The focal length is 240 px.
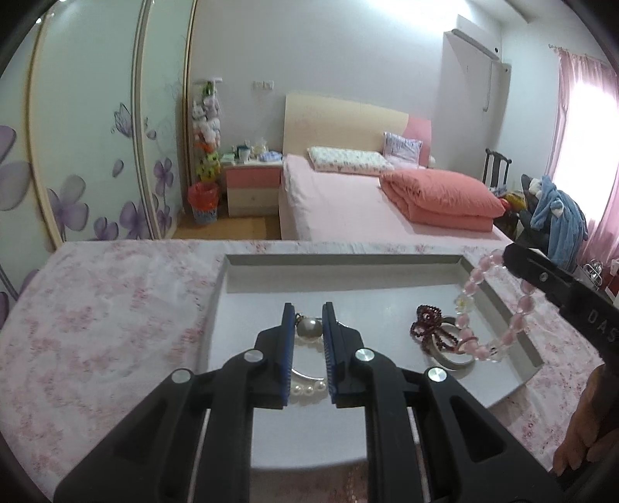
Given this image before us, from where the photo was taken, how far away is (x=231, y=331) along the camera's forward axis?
208 mm

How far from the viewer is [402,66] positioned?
1644mm

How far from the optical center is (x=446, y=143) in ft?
7.051

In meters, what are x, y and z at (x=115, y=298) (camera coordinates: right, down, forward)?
(-0.231, 0.055, 0.212)

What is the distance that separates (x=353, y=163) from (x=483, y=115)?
6.875ft

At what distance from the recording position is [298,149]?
1959 millimetres

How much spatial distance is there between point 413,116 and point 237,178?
5.958 ft

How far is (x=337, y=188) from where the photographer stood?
56.21 inches

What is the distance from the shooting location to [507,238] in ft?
3.902

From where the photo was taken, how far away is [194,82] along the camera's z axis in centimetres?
144.7

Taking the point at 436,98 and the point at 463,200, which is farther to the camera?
the point at 436,98

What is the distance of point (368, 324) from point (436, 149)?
8.752 ft

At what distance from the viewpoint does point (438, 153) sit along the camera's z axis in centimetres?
220.8

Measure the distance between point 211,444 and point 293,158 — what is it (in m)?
2.042

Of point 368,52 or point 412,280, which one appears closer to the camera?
point 412,280

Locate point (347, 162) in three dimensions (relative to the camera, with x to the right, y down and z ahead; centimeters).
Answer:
(29.4, -67.5, 168.5)

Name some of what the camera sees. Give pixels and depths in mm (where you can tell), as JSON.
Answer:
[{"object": "tabletop", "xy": [105, 310]}, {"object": "bed", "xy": [341, 201], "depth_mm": 1280}, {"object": "white pearl bracelet", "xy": [308, 387]}, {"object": "round grey pearl pendant", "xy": [308, 328], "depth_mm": 117}, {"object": "silver bangle", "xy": [451, 358]}, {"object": "dark red bead bracelet", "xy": [428, 327]}]

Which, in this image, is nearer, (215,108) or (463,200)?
(463,200)
